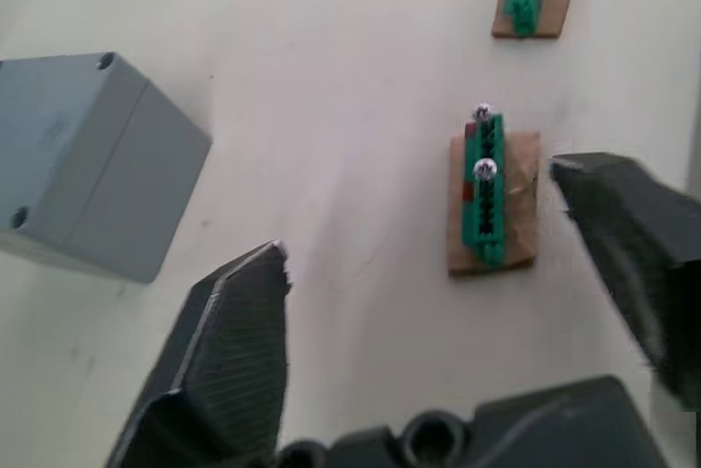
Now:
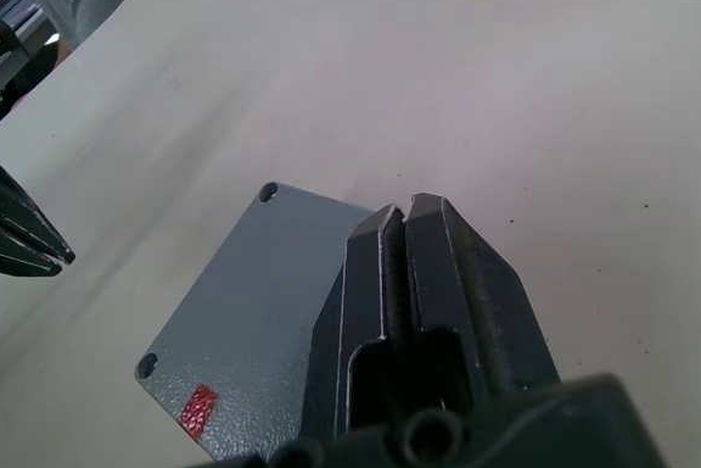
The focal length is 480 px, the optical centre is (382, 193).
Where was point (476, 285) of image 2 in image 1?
on the gripper
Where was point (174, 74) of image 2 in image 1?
out of view
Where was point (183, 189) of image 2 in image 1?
out of view
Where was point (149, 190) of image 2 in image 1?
out of view
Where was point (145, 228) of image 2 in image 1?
out of view
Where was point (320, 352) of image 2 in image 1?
on the gripper
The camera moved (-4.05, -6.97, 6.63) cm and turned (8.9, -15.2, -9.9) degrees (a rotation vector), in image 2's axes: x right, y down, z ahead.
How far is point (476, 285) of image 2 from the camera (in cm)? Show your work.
Match in image 1: it moves with the camera, so can't triangulate
Depth by eye ≈ 6.7 cm
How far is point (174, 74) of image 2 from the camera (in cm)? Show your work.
Match in image 1: out of view, so can't triangulate
Depth by eye ≈ 30.8 cm
